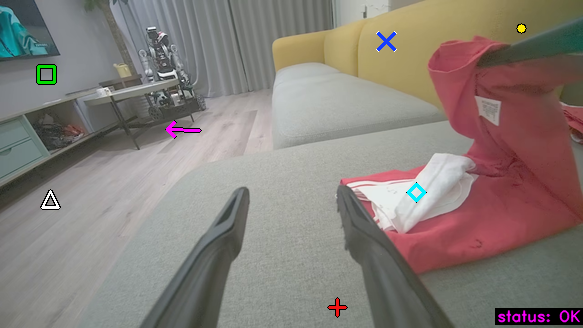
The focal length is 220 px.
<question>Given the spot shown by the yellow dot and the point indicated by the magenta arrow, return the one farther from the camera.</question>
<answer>It's the point indicated by the magenta arrow.</answer>
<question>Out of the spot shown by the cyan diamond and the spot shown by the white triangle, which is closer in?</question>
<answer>The spot shown by the cyan diamond, it seems.</answer>
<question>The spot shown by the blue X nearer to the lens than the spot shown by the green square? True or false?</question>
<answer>True.</answer>
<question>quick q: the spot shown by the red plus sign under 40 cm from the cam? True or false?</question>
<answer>True.</answer>
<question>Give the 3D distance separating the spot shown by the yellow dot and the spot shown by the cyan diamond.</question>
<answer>Just about 64.4 cm.</answer>
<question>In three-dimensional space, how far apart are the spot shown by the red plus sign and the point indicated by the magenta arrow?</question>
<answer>roughly 252.5 cm</answer>
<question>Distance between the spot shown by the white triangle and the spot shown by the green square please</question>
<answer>Roughly 130.4 cm in a straight line.</answer>
